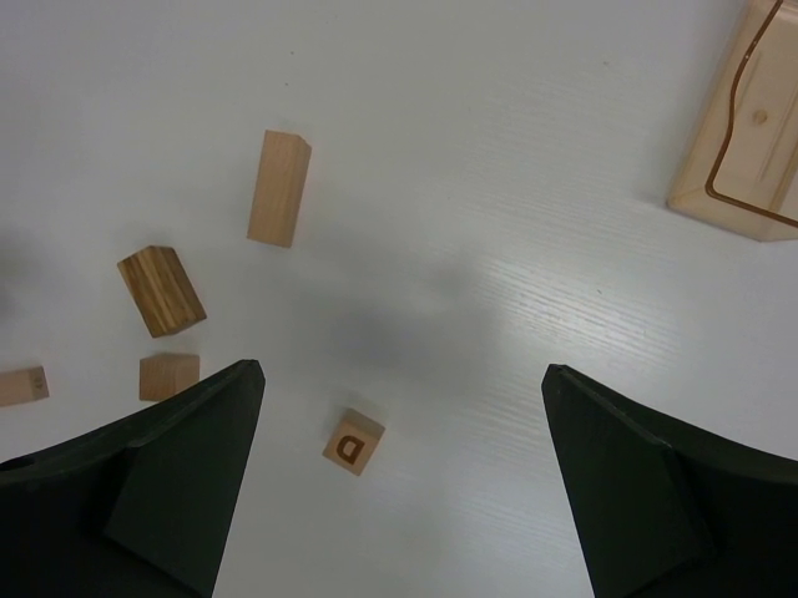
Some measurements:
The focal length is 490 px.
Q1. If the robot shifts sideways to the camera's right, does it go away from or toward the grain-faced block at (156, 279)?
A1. Away from

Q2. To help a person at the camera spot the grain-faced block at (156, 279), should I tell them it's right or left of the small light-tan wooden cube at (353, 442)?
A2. Left

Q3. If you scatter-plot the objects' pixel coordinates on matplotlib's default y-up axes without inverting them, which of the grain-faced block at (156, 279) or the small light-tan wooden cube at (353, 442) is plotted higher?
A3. The small light-tan wooden cube

